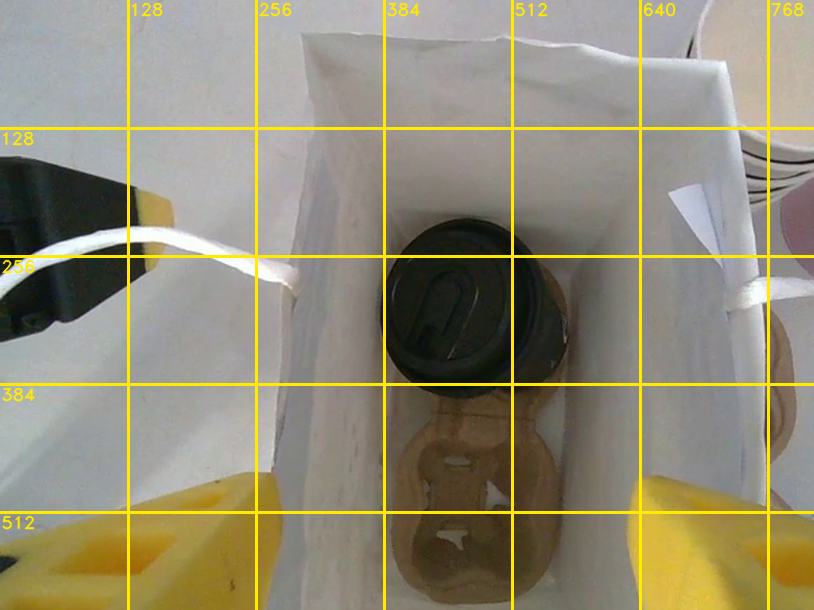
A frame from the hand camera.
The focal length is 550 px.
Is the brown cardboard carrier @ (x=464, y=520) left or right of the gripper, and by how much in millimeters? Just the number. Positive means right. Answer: +8
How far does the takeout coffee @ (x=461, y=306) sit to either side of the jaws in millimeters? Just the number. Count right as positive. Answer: +4
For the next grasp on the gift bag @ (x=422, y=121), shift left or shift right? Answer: left
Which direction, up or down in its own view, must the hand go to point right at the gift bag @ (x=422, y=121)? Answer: up
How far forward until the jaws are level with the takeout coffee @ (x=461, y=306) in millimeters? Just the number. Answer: 163
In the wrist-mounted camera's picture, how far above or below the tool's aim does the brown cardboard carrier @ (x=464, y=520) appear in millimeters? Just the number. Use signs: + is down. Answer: +218
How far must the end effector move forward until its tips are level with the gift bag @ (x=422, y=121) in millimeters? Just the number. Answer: 128
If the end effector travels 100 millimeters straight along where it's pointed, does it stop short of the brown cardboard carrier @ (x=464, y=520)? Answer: yes
